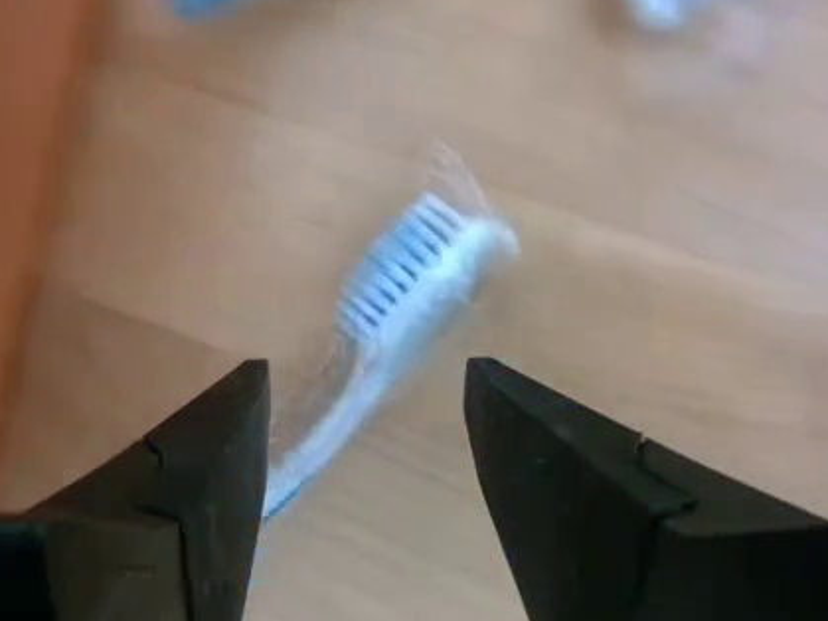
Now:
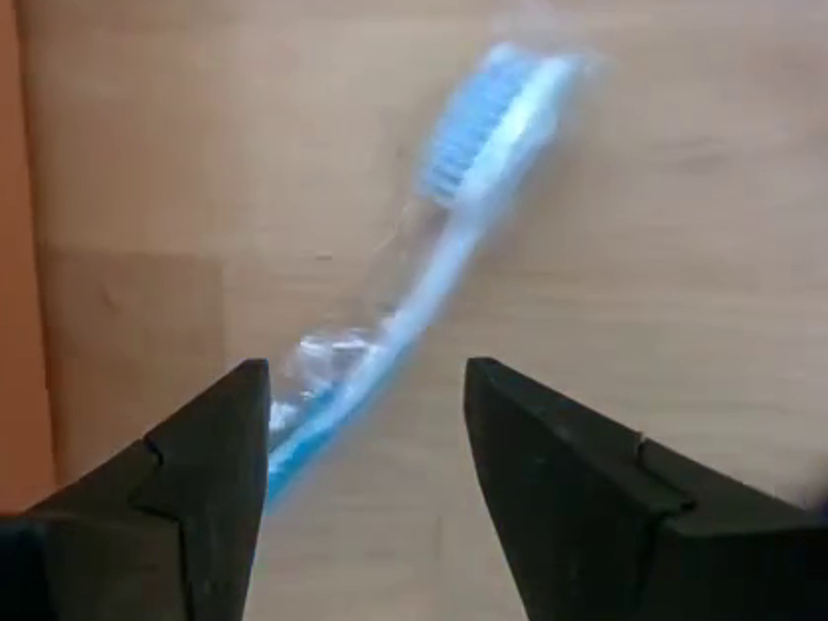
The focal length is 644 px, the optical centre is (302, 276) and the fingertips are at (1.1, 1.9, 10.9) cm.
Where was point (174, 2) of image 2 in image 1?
[234, 76]
